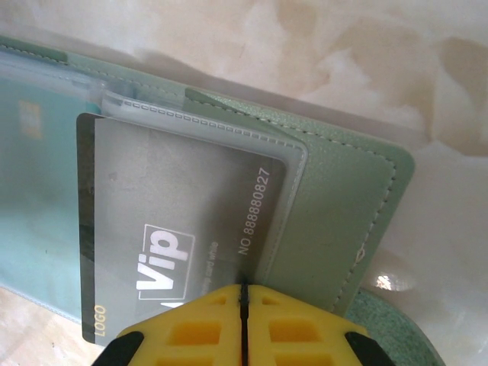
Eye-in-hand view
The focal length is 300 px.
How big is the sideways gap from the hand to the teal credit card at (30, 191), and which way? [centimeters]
About 7.1 cm to the left, I think.

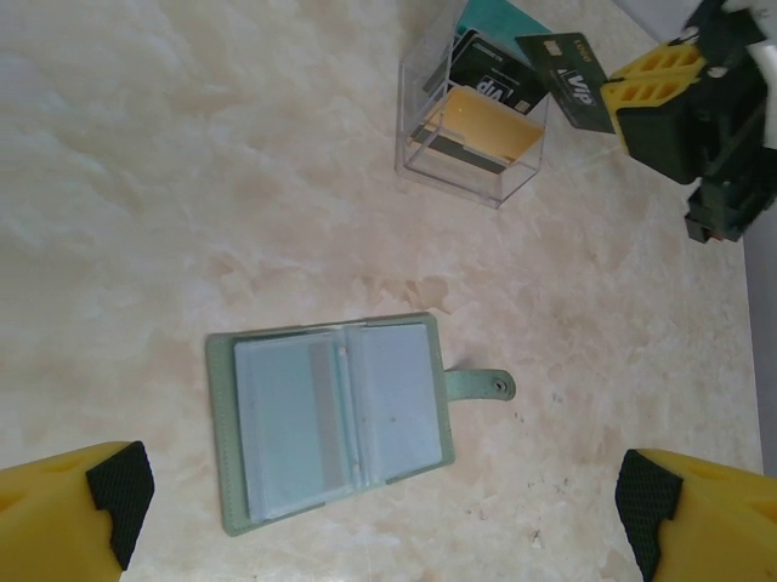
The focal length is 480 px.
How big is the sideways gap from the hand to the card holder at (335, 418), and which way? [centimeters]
About 2.9 cm to the left, I think.

